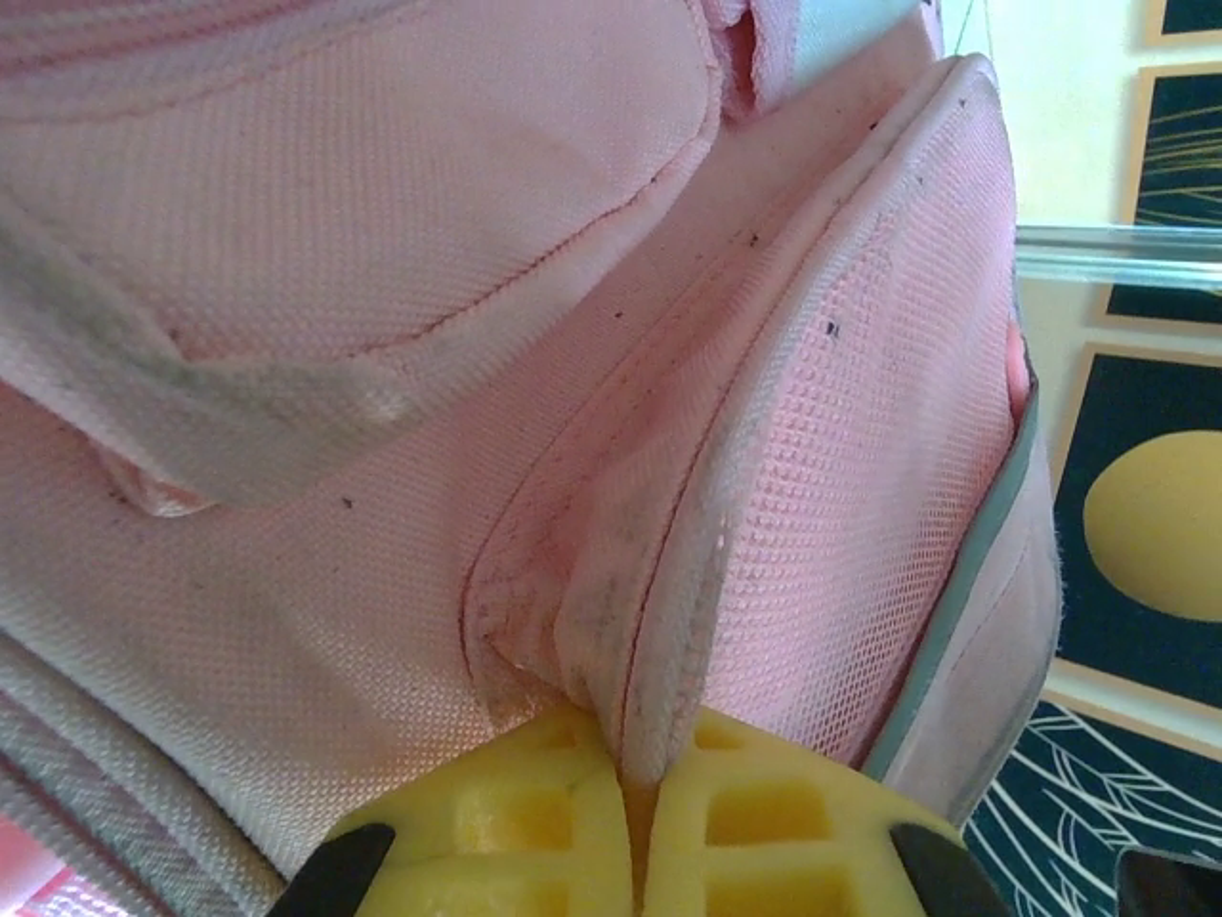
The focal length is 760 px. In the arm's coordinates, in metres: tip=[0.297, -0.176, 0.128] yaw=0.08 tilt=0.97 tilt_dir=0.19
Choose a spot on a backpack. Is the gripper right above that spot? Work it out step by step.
Backpack: at (461, 488)
Going straight down, the gripper lands at: (515, 689)
Gap right in the picture ≈ 0.006 m (as if seen from straight overhead; perspective puts the point's pixel left of the landing spot)
Gap up in the picture ≈ 0.024 m
Picture right, in the arm's axes = (cos(yaw), sin(yaw)) = (cos(0.08), sin(0.08)) = (0.997, 0.080)
Picture up, in the arm's axes = (-sin(yaw), cos(yaw)) = (-0.080, 0.997)
Move = gap right × picture right + gap up × picture up = 0.006 × (0.997, 0.080) + 0.024 × (-0.080, 0.997) = (0.004, 0.024) m
Target = tip + move = (0.297, -0.176) + (0.004, 0.024) = (0.301, -0.152) m
Length of the move = √(0.004² + 0.024²) = 0.024 m
Lined up (within 0.02 m)? 0.024 ≥ 0.02, so no
